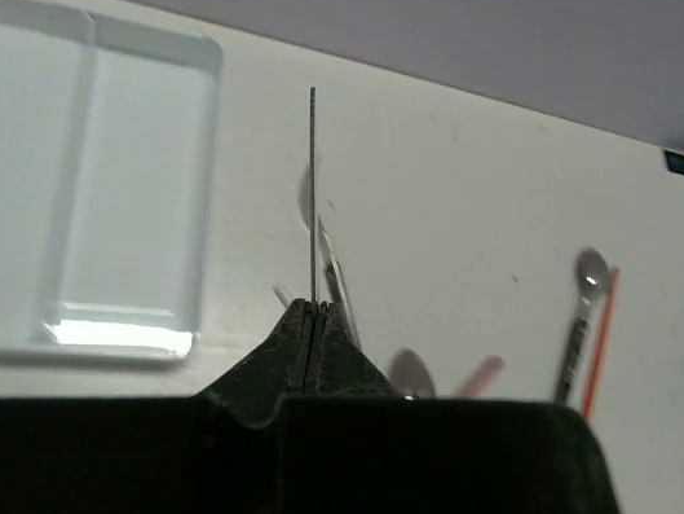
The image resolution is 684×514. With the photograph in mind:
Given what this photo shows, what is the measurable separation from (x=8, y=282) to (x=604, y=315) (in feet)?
1.822

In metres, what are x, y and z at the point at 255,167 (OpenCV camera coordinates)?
(-0.077, -0.079, 0.449)

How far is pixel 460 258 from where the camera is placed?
50.1 centimetres

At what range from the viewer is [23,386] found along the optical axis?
0.336m

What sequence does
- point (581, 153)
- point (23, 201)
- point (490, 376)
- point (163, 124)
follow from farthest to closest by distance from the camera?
1. point (581, 153)
2. point (490, 376)
3. point (163, 124)
4. point (23, 201)

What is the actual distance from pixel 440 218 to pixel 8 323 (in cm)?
37.4

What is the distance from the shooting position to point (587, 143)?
62.6 centimetres

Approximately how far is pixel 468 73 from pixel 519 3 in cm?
9.8

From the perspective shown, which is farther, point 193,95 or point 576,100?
point 576,100

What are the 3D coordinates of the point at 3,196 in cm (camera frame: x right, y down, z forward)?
(-24.7, -4.4, 36.3)

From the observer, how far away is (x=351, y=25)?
0.482 meters

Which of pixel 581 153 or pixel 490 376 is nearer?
pixel 490 376

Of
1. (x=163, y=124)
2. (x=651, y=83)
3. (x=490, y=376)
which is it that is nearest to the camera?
(x=163, y=124)

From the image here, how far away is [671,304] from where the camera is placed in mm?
592

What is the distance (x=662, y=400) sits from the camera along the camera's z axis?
54.2cm

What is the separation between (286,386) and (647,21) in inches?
21.45

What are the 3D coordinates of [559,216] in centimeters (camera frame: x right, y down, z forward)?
(24.3, -4.5, 56.8)

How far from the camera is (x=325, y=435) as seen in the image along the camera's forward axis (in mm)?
33

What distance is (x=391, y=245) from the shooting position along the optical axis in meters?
0.476

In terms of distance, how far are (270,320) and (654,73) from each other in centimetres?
48.5

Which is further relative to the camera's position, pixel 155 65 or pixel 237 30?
pixel 237 30

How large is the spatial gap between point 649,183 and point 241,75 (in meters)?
0.523

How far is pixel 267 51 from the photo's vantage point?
491mm
